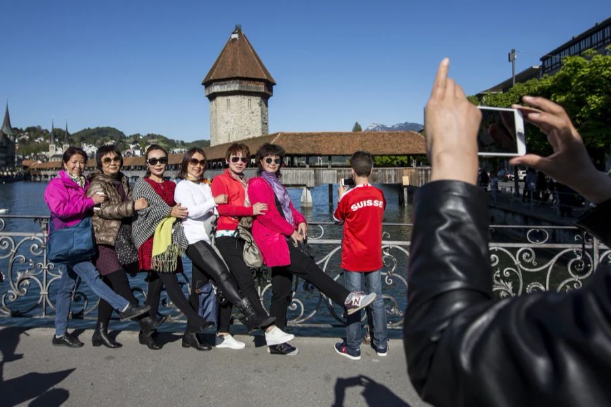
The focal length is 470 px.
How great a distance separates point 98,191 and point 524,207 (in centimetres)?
2106

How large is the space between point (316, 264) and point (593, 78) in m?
20.1

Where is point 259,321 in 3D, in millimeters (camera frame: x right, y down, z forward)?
(-382, 986, 3881)

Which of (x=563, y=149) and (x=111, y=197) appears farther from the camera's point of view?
(x=111, y=197)

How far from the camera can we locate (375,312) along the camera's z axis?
4031mm

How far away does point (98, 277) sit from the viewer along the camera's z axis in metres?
4.17

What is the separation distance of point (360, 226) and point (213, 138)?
47.3 m

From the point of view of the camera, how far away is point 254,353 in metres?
3.97

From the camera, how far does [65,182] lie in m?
4.18

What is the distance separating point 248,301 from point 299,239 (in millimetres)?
689

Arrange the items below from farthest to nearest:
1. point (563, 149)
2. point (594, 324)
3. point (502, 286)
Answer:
1. point (502, 286)
2. point (563, 149)
3. point (594, 324)

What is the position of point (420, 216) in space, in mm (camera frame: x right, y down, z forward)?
(211, 23, 856)

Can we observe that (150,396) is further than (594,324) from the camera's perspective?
Yes

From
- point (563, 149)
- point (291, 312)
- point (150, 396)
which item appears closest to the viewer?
point (563, 149)

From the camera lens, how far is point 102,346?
4.18 meters

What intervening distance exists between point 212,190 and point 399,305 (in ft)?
22.3

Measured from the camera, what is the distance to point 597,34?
4619 centimetres

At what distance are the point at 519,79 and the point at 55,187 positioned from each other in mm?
74131

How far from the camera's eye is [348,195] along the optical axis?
4.10 metres

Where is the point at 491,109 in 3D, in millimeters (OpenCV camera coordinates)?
(439, -222, 1102)

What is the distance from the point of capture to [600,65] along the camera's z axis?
19.4 meters

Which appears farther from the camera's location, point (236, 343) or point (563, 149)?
point (236, 343)

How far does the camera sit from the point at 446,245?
0.82 metres
